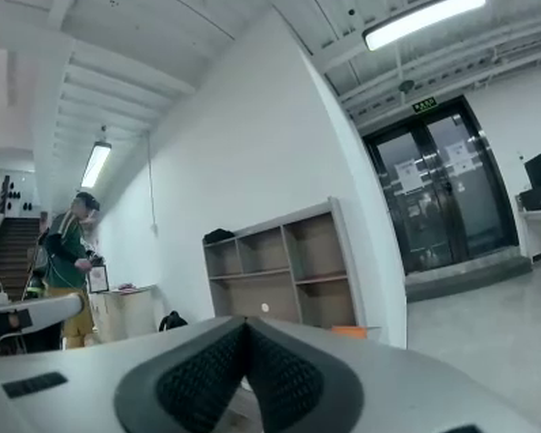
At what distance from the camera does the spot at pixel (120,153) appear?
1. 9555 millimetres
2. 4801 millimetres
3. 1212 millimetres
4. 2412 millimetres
4

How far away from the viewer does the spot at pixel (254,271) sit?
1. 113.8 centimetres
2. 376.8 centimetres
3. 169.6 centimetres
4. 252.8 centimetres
1

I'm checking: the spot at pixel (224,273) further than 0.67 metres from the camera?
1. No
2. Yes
2

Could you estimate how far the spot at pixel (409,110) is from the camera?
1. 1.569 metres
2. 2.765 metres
2

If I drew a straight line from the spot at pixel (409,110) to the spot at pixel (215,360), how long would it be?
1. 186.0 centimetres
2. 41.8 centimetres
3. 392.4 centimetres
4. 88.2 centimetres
3

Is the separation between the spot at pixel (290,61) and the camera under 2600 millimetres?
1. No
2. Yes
2

